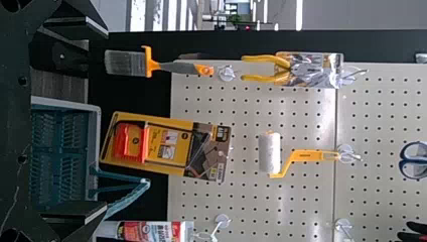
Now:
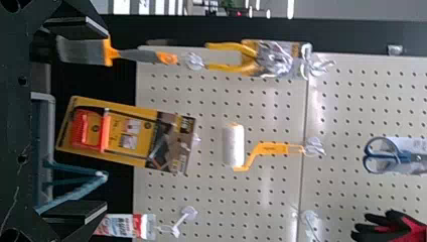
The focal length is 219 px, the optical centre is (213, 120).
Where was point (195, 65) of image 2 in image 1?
[227, 76]
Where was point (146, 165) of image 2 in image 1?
[185, 174]
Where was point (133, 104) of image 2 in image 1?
[169, 115]
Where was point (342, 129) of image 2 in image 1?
[374, 136]
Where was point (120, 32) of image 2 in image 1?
[156, 48]
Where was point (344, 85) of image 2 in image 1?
[374, 93]
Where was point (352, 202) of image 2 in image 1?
[389, 210]
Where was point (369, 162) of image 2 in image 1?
[405, 168]
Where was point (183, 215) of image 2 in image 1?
[217, 223]
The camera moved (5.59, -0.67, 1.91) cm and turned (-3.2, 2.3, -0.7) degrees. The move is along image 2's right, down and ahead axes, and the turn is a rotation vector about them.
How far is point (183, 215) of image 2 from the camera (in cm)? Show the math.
Same point in image 1: (217, 223)
Lens distortion: small
Corrected for the turn = (217, 223) rotated by (3.2, -2.3, 0.7) degrees = (207, 208)
Shift in x = 207 - 183 = 24 px
Pixels from centre = 207 - 213 = -6 px
Depth = (focal length × move right - pixels from centre × move ahead) / shift = (219 × 5.59 - (-6) × 1.91) / 24 = (1224.21 - (-11.46)) / 24 = 1235.67 / 24 = 51.5 cm
